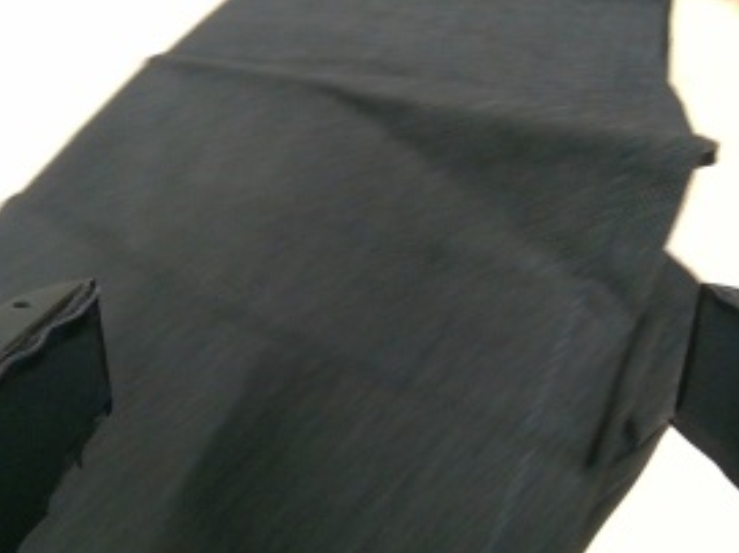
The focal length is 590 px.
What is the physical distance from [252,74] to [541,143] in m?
0.114

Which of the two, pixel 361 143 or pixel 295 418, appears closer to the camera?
pixel 295 418

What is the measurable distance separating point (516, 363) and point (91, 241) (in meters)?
0.149

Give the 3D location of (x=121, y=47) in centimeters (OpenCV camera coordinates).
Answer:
(-9.5, -8.7, 21.9)

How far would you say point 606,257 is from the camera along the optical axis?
193 mm

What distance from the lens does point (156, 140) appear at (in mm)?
221

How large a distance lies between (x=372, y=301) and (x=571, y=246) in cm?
6.8

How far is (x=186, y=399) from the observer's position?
17.5 cm

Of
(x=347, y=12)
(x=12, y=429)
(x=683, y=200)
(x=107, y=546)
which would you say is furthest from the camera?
(x=347, y=12)

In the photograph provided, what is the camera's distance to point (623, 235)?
0.643 feet

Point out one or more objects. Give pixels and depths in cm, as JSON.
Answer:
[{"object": "cloth", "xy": [372, 260], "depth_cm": 20.1}]

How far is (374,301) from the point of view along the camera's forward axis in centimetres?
19.5

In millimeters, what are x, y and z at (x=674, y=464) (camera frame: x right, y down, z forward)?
(82, 51, 163)

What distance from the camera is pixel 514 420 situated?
0.171 m

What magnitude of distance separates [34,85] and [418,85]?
144mm

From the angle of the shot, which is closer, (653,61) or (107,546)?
(107,546)

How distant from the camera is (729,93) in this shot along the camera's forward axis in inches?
8.22

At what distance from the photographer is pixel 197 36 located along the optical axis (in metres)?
0.243
